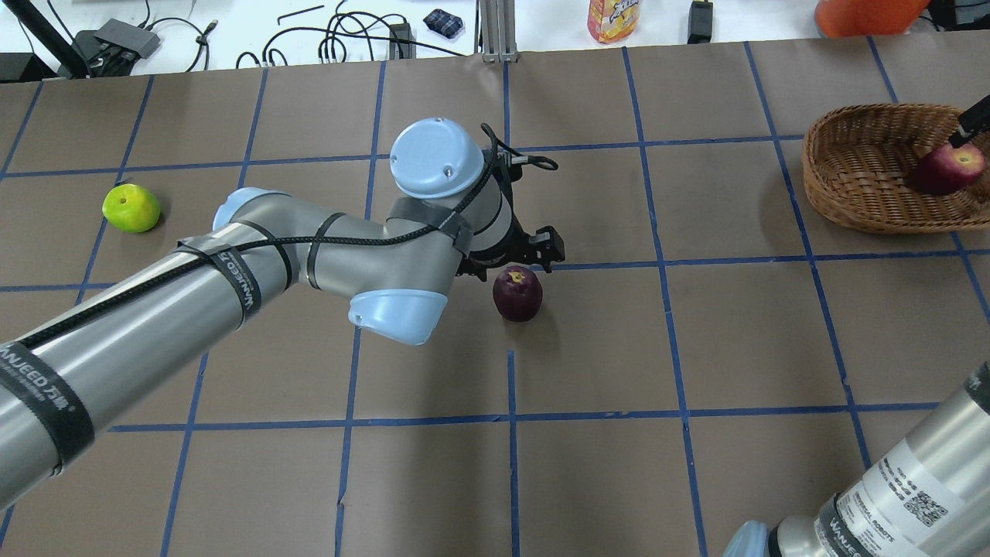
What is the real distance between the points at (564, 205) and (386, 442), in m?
0.480
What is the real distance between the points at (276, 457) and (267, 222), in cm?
45.9
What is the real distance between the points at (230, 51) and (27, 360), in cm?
114.3
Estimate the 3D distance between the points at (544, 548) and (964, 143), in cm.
86.5
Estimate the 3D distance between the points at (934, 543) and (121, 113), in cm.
137.8
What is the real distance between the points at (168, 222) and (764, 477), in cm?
104.0
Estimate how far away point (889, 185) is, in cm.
89.1
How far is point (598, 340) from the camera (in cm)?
83.0
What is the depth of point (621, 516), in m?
0.721
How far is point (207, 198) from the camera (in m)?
0.982
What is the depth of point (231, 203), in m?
0.487
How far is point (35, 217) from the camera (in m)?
0.988
